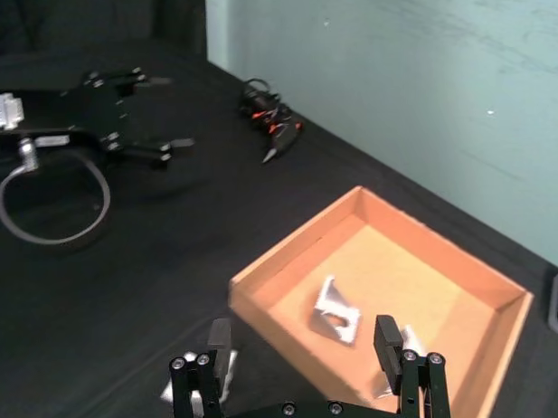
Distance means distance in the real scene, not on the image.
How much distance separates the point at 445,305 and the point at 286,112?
0.32 meters

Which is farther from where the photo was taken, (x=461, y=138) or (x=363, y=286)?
(x=461, y=138)

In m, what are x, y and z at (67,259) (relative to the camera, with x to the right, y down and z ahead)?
(-0.193, 0.046, 0.321)

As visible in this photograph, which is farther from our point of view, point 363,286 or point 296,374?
point 363,286

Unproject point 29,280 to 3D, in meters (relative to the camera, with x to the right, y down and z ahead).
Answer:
(-0.213, 0.061, 0.300)

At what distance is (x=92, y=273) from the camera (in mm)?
315

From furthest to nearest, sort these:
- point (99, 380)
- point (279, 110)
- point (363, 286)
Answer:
point (279, 110)
point (363, 286)
point (99, 380)

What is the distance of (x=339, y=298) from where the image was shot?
0.32 metres

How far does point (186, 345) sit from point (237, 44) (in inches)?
37.80

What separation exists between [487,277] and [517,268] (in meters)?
0.10

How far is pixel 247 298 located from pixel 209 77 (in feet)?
1.61

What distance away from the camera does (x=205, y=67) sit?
67.9cm

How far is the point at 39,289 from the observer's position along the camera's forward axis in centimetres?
29.5

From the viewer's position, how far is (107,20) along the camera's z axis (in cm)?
72.2

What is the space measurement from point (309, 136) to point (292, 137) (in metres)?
0.05

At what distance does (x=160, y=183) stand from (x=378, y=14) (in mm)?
586

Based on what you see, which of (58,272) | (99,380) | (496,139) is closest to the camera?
(99,380)

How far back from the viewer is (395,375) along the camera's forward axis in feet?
0.44

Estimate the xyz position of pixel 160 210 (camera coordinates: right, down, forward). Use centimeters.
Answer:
(-12.9, 0.1, 38.6)

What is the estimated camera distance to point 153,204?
1.282 ft

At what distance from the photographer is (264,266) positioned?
31.7cm

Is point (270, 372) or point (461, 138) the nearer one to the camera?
point (270, 372)

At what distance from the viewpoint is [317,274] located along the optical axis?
1.171 feet
